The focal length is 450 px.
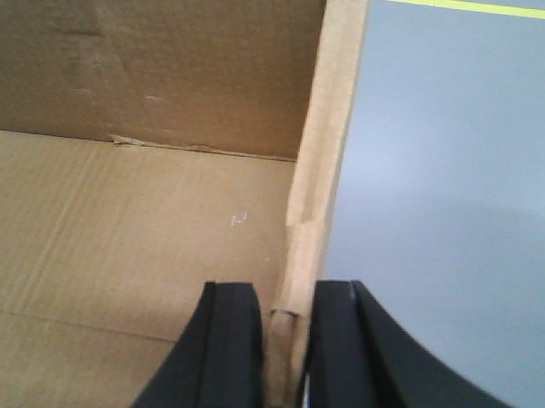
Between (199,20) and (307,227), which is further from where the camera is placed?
(199,20)

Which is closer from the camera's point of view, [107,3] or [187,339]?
[187,339]

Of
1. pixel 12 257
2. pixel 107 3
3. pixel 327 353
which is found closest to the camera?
pixel 327 353

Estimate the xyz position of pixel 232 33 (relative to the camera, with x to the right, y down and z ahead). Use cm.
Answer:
(-2.1, -9.2, 24.1)

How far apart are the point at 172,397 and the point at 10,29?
272 millimetres

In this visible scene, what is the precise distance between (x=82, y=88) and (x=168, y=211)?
0.335 ft

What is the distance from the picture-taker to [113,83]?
0.293 meters

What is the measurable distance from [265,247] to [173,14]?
0.521 feet

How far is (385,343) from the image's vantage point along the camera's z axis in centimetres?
7.7

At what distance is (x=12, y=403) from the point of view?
278 mm

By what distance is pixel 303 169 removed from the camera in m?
0.107

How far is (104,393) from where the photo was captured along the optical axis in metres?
0.276

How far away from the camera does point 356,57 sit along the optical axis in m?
0.119

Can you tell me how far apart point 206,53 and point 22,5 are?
0.103 m

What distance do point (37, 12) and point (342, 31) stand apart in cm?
20.9

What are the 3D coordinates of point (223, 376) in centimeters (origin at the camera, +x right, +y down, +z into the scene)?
(-0.8, 2.9, 7.6)

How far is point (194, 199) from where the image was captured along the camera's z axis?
335mm

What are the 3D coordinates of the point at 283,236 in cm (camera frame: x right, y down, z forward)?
(0.8, 2.3, 32.0)

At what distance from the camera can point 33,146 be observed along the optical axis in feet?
1.207

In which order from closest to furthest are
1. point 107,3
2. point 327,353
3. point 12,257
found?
point 327,353 → point 107,3 → point 12,257

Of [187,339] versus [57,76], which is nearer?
[187,339]

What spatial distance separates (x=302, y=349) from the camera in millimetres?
95
